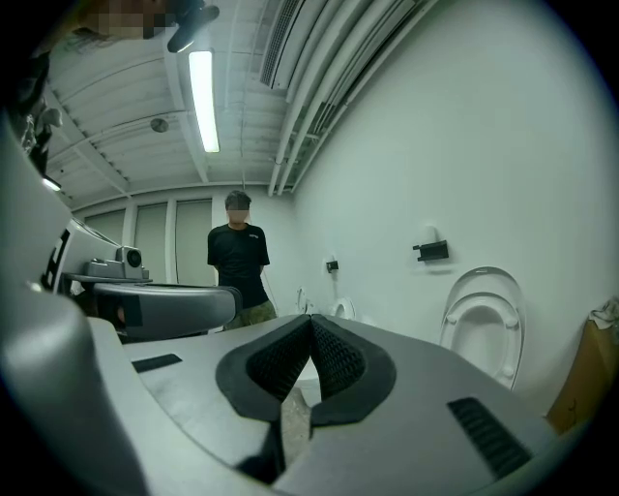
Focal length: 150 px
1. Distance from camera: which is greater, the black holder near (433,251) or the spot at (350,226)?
the spot at (350,226)
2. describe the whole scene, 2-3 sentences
A white room with exposed pipes and a long light on the ceiling, seen past a grey gripper with black ridged fingers. On the right wall there are toilet seats with black holders mounted nearby, plus a cardboard box at the far right edge. A person in a dark t-shirt and camo-looking bottoms stands toward the back, and part of another person shows at the top left.
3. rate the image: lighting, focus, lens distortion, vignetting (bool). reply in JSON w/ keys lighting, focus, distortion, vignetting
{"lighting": "indoor, lit by ceiling tube light, slight green tint", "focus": "a bit soft but usable", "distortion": "strong fisheye", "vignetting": true}
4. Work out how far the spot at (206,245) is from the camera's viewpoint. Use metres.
2.20 meters
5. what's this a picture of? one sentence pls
Fisheye view over a grey gripper with black textured jaws, in a white room with toilet seats along the right wall and a person in a black t-shirt standing in the back.
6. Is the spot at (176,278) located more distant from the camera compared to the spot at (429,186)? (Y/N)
Y
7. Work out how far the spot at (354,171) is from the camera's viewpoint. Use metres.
1.24 meters
